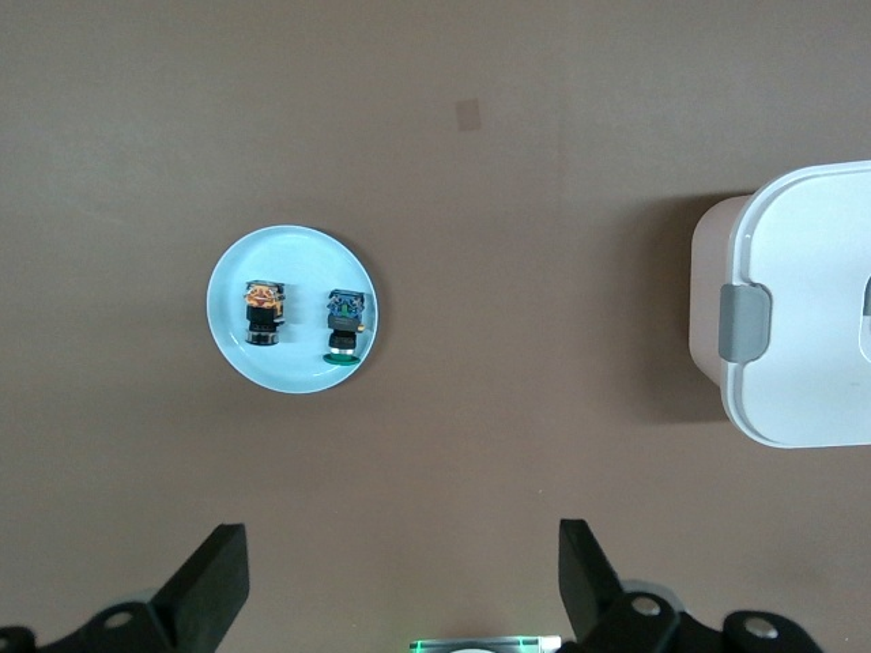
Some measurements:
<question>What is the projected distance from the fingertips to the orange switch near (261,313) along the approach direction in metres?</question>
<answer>0.394 m forward.</answer>
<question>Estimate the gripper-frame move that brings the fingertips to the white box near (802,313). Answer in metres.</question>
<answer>Go 0.293 m right, 0.055 m up and 0.250 m forward.</answer>
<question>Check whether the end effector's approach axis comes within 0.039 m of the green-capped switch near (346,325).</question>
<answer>No.</answer>
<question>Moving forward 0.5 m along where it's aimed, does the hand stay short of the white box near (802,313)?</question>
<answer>No.</answer>
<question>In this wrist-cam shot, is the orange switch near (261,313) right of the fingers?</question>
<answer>No.</answer>
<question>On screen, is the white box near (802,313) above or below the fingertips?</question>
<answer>In the picture, the white box near (802,313) is above the fingertips.</answer>
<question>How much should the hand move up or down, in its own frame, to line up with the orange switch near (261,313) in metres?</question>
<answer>0.048 m up in the wrist view.</answer>
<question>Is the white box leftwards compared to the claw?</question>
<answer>No.</answer>
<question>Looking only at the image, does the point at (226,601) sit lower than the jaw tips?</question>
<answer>Yes.</answer>
